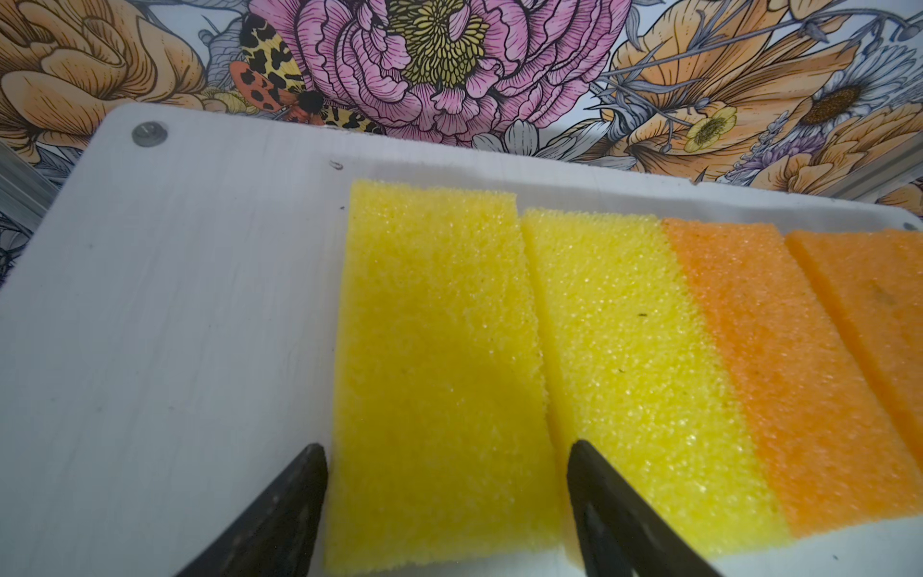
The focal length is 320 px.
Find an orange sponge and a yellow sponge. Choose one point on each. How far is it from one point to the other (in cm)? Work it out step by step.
Orange sponge: pixel (831, 451), depth ≈ 11.7 cm
Yellow sponge: pixel (443, 489), depth ≈ 8.7 cm
Gap across the image ≈ 14.0 cm
Depth gap = 11.7 - 8.7 = 3.0 cm
Distance = √(gap across the image² + depth gap²) = √(14.0² + 3.0²) = 14.3 cm
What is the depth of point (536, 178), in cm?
17.7
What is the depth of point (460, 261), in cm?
11.9
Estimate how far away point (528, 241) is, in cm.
12.9
